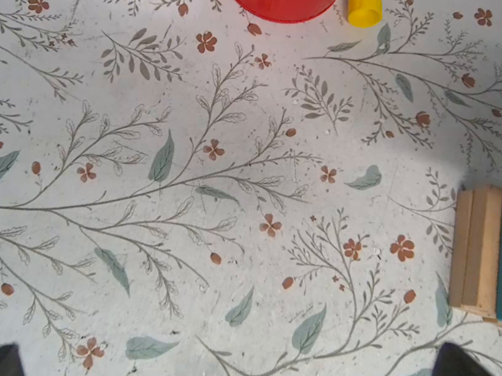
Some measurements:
If you measured the brown block near column 478, row 222 with a tape, what would you get along its longest side?
Answer: Somewhere around 3.0in.
What's the distance from my viewpoint to the brown block near column 478, row 222?
Answer: Depth: 10.8in.
